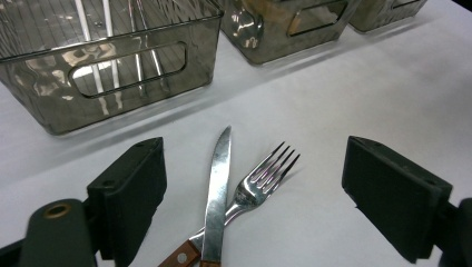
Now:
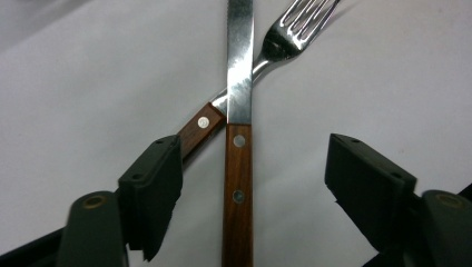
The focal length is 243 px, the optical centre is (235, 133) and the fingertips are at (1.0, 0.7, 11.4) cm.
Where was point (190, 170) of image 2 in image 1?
out of view
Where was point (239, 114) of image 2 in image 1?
[212, 251]
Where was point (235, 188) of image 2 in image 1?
out of view
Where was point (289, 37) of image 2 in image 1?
[254, 190]
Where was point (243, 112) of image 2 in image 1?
[215, 250]
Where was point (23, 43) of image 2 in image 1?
[42, 174]
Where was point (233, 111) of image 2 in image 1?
[207, 249]
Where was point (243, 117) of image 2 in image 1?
[214, 255]
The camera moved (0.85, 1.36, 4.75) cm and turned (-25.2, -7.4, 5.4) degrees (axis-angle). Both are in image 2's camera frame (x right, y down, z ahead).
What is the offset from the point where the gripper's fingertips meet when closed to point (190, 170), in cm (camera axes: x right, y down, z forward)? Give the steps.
In image 1: out of view, so can't triangulate
Depth by eye ≈ 13.2 cm
Right of the camera = (x − centre x) × depth ÷ focal length = (190 − 235) × 13.2 ÷ 243 = -2.4 cm
Down from the camera = (y − centre y) × depth ÷ focal length = (170 − 133) × 13.2 ÷ 243 = 2.0 cm
From the fingertips = (right, down, depth) − fingertips = (-2.4, 2.0, 13.2) − (1.0, 0.7, 11.4) = (-3.4, 1.3, 1.8) cm
Between the fingers? maybe
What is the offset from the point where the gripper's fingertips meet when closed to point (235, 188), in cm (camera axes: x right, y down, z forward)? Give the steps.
In image 1: out of view, so can't triangulate
Depth by eye ≈ 12.3 cm
Right of the camera = (x − centre x) × depth ÷ focal length = (235 − 235) × 12.3 ÷ 243 = 0.0 cm
Down from the camera = (y − centre y) × depth ÷ focal length = (188 − 133) × 12.3 ÷ 243 = 2.8 cm
From the fingertips = (right, down, depth) − fingertips = (0.0, 2.8, 12.3) − (1.0, 0.7, 11.4) = (-1.0, 2.1, 0.9) cm
Between the fingers? no
